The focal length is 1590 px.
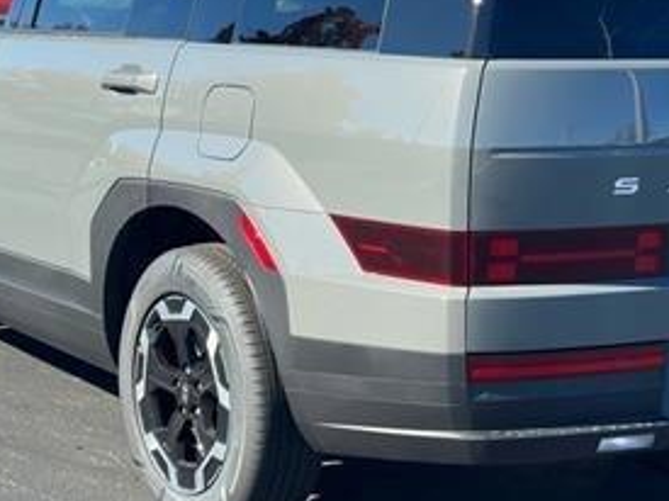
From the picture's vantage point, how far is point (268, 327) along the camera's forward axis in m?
4.23

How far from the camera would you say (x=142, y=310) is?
4.73m

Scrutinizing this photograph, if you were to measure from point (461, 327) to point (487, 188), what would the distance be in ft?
1.10

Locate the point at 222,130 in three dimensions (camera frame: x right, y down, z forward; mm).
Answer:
(-309, -332, 4386)

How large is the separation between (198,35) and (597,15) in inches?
49.7

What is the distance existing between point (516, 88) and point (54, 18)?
84.2 inches

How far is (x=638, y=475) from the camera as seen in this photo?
5297 millimetres

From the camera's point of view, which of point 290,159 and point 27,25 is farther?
point 27,25

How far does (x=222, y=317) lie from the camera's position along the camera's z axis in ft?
14.4

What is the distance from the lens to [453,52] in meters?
3.82

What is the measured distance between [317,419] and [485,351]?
1.89ft

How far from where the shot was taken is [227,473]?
445cm

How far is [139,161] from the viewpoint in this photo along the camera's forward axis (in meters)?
4.66

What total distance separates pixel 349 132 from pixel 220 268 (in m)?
0.68

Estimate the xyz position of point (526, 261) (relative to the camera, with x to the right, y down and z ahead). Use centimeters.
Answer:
(46, 3, 379)

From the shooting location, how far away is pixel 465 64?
3773 mm

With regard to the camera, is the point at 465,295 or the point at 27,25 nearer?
the point at 465,295

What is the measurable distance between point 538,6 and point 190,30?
1219mm

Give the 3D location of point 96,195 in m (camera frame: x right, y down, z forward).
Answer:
(-0.73, -0.17, 4.90)

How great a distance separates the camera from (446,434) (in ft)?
12.9

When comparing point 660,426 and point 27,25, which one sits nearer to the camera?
point 660,426
